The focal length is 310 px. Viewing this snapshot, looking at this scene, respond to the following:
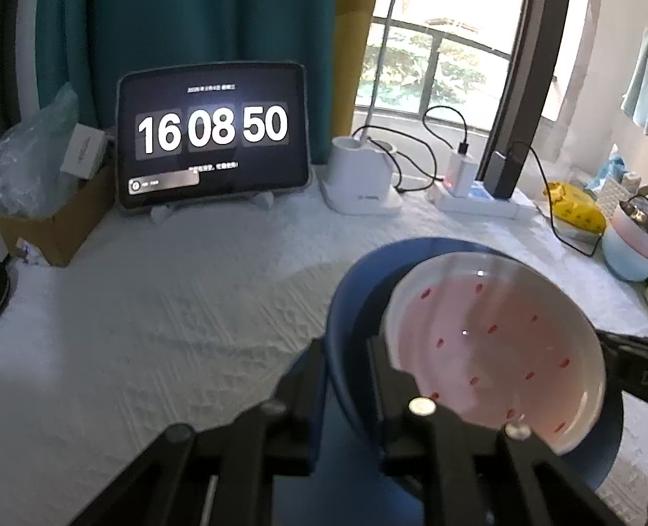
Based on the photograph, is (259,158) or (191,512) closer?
(191,512)

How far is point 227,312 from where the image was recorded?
25.0 centimetres

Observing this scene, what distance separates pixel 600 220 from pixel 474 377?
0.48 m

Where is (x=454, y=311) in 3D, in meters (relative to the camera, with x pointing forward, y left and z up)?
(0.169, -0.076, -0.028)

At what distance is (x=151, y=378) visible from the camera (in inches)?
7.62

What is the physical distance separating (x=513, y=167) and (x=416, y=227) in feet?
0.64

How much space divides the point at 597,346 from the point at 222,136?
407 millimetres

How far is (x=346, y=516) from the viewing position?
13.1 cm

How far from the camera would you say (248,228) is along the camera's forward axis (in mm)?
340

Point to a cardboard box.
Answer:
(58, 227)

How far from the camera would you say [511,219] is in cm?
43.5

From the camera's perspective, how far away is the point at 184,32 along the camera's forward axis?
298mm

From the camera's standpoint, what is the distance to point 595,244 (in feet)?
1.32

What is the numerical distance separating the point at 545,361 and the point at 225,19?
0.49 metres

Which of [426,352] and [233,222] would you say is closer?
[426,352]

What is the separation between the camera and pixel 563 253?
37.8cm

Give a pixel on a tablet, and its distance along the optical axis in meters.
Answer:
(213, 138), 0.344 meters

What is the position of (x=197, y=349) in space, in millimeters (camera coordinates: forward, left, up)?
(220, 98, -65)

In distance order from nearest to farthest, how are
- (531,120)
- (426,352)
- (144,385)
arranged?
(426,352)
(144,385)
(531,120)
